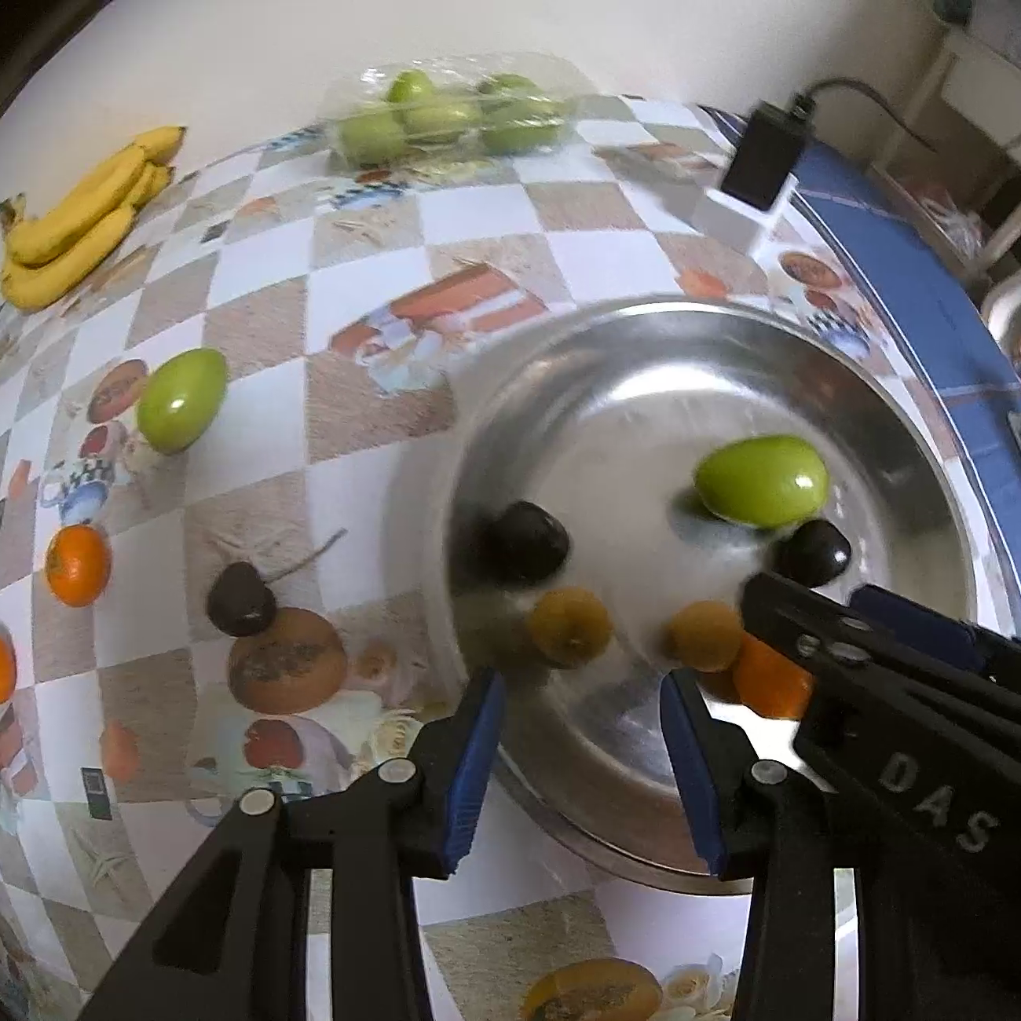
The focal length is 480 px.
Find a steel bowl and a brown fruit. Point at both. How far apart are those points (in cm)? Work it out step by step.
Steel bowl: at (597, 423), depth: about 19.4 cm
Brown fruit: at (570, 625), depth: about 15.1 cm
Offset across the image: about 7.7 cm
Depth offset = 19.4 - 15.1 = 4.3 cm
Distance = sqrt(offset across the image^2 + depth offset^2) = sqrt(7.7^2 + 4.3^2) = 8.8 cm
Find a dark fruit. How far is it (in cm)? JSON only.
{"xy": [814, 554], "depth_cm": 17.3}
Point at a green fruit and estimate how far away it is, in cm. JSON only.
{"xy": [766, 480], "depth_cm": 16.6}
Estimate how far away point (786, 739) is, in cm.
17.1
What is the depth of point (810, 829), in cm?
6.0
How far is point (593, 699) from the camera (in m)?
0.165
